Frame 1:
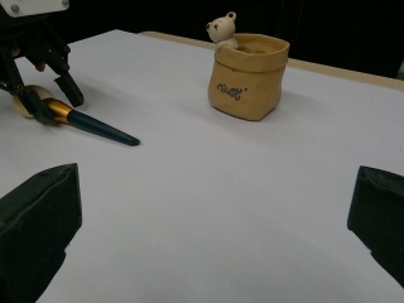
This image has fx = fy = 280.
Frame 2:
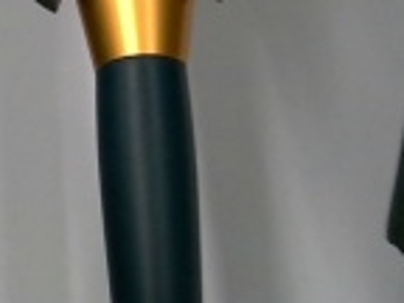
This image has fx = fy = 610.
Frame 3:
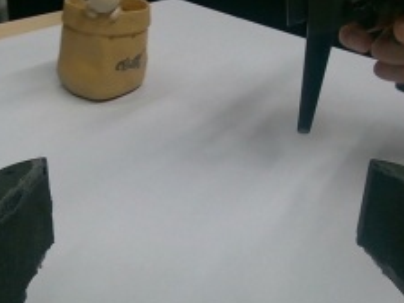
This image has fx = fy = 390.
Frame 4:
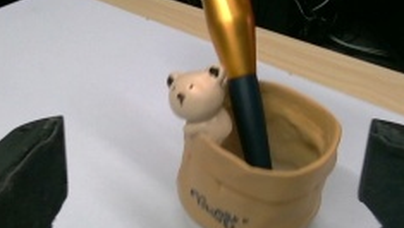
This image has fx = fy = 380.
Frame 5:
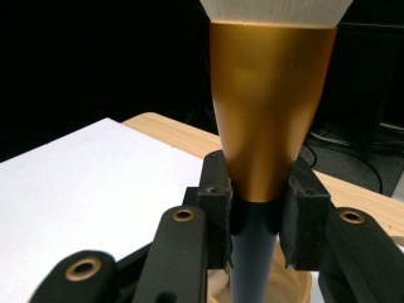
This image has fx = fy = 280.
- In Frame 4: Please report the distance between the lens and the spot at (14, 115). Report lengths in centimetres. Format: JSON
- {"answer_cm": 32.1}
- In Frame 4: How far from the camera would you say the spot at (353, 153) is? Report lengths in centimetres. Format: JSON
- {"answer_cm": 27.8}
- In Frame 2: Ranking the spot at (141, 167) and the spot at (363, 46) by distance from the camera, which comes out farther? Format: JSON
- {"answer": "spot at (363, 46)"}
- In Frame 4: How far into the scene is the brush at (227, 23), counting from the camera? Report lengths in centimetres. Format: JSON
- {"answer_cm": 19.8}
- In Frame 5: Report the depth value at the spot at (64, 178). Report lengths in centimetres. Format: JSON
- {"answer_cm": 41.9}
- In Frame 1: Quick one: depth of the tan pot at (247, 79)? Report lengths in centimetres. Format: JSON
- {"answer_cm": 28.6}
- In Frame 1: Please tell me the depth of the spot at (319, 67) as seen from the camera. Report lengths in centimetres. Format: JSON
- {"answer_cm": 49.4}
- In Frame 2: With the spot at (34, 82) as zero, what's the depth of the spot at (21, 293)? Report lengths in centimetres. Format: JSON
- {"answer_cm": -3.0}
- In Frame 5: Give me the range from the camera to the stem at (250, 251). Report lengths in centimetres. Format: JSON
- {"answer_cm": 8.9}
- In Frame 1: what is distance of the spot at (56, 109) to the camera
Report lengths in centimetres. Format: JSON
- {"answer_cm": 31.1}
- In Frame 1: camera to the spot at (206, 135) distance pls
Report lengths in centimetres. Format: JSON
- {"answer_cm": 29.5}
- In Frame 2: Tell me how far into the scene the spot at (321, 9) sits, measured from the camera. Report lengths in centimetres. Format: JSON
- {"answer_cm": 21.9}
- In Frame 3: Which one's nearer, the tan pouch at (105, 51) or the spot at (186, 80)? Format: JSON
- {"answer": "tan pouch at (105, 51)"}
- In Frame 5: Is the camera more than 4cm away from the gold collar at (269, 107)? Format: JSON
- {"answer": true}
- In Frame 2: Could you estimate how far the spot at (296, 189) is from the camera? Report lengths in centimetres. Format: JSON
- {"answer_cm": 18.7}
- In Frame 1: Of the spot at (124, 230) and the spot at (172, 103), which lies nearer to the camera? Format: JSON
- {"answer": "spot at (124, 230)"}
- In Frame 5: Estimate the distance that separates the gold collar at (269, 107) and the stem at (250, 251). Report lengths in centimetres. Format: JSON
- {"answer_cm": 5.1}
